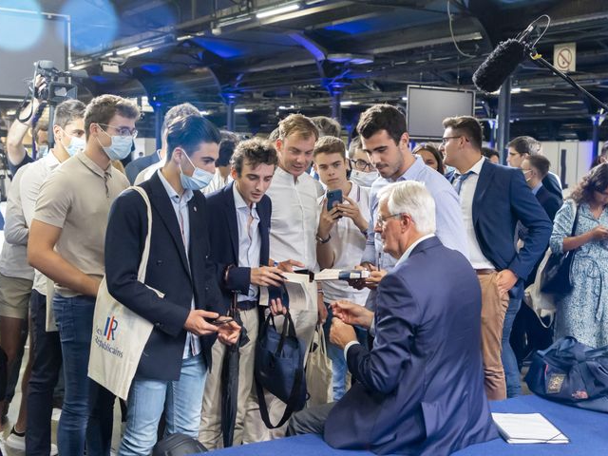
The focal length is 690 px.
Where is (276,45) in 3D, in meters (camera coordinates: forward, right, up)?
(13.45, -0.52, 3.54)

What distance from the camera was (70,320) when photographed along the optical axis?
102 inches

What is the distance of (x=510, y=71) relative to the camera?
2.45 m

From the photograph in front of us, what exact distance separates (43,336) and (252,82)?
1289cm

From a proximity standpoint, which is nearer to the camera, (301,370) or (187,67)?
(301,370)

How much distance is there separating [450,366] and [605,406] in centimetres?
115

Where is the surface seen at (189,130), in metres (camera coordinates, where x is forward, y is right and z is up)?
(2.35, -0.39, 0.33)

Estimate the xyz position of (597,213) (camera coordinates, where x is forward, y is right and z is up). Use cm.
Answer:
(437, 185, 9)

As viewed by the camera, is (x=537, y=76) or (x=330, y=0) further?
(x=537, y=76)

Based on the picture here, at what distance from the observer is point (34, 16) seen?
4.07 metres

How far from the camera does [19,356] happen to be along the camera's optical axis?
3.76m

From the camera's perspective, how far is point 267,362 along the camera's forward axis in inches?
112

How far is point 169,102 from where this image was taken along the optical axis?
16.8m

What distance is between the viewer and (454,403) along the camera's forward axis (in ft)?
7.12

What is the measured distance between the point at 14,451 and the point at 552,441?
2.50 m

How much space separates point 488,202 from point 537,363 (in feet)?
2.67

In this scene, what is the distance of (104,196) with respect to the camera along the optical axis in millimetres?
2611

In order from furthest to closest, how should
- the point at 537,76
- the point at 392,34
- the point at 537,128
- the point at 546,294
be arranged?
1. the point at 537,128
2. the point at 537,76
3. the point at 392,34
4. the point at 546,294

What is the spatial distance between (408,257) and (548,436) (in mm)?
988

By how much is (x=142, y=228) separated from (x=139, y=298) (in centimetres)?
23

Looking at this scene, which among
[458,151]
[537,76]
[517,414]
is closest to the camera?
[517,414]

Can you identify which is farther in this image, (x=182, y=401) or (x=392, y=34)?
(x=392, y=34)

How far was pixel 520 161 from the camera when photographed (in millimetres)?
5335
